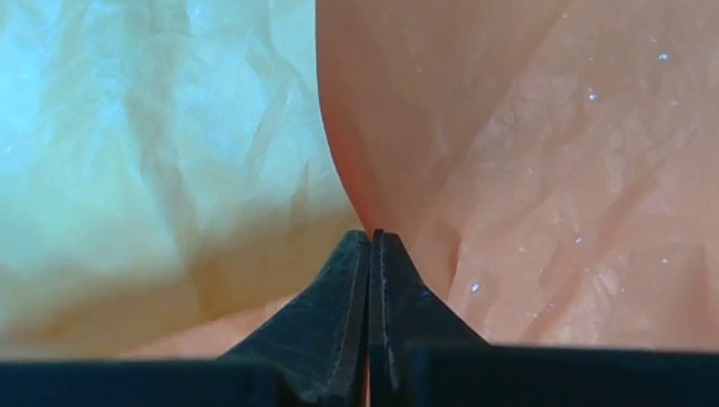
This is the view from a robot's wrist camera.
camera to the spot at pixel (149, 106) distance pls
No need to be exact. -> 22 cm.
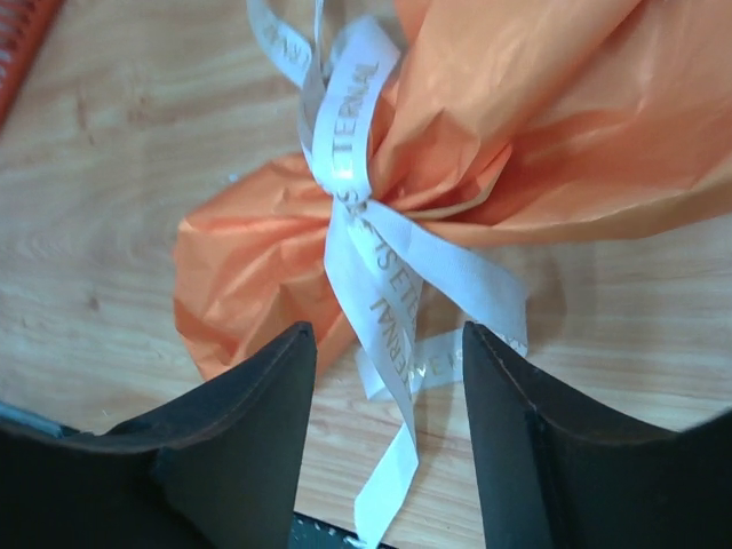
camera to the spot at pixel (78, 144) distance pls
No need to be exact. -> 44 cm.
